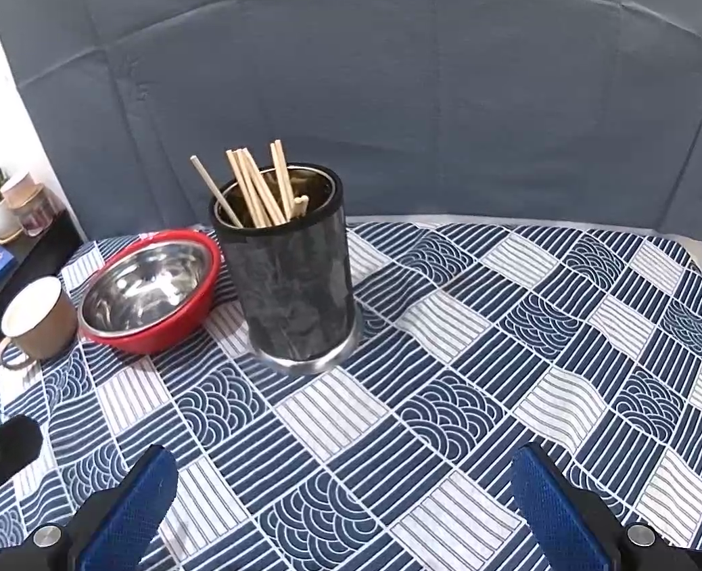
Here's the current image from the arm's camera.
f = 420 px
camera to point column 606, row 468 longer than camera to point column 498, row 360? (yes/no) No
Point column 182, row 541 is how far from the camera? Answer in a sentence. Measured from the camera, point column 182, row 541 is 26.5 centimetres away.
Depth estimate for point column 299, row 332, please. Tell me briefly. The depth of point column 299, row 332 is 35.1 centimetres.
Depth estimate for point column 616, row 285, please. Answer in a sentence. The distance from the camera to point column 616, row 285 is 44.0 centimetres.
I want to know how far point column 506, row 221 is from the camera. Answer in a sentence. Point column 506, row 221 has a depth from the camera of 52.9 centimetres.
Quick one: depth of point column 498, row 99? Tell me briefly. The depth at point column 498, row 99 is 42.0 centimetres.
